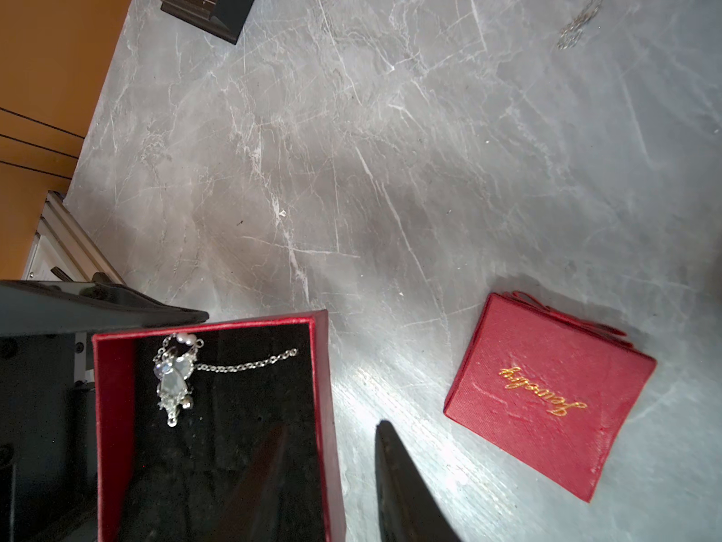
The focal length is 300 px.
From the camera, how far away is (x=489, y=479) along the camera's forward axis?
0.227m

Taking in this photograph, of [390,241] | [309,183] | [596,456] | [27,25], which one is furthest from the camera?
[27,25]

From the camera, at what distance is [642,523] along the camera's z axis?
0.199 meters

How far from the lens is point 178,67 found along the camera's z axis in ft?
1.162

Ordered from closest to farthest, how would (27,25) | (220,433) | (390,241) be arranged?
1. (220,433)
2. (390,241)
3. (27,25)

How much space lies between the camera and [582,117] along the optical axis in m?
0.211

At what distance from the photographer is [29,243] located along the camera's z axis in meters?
0.475

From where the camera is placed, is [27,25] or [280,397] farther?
[27,25]

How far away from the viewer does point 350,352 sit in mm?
264

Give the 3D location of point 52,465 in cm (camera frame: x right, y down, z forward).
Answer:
(-14.8, 8.7, 13.2)

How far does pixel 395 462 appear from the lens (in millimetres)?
78

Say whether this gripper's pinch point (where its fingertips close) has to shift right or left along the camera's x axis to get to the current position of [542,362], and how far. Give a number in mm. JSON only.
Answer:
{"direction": "right", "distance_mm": 120}

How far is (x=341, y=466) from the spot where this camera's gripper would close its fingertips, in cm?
20.0

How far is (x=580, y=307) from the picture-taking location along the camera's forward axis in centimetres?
21.2

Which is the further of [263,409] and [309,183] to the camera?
[309,183]

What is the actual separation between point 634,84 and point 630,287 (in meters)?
0.117

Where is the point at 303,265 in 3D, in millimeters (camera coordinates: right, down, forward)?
(-56, -5, 283)

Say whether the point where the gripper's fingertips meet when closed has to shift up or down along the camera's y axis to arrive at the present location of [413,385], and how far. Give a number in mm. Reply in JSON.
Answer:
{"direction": "down", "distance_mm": 35}

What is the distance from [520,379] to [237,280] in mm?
261

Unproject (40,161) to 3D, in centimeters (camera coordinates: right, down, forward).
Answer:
(-52.0, -16.6, 43.7)

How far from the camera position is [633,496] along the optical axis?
0.201m

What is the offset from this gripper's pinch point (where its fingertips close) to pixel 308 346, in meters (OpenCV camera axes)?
(-0.010, -0.023, 0.013)

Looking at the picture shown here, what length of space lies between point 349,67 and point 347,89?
0.063 ft

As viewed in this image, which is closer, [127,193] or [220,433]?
[220,433]

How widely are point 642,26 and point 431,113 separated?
0.127 m

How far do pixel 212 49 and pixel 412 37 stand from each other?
238 millimetres

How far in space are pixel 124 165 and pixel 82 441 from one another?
37.7 centimetres
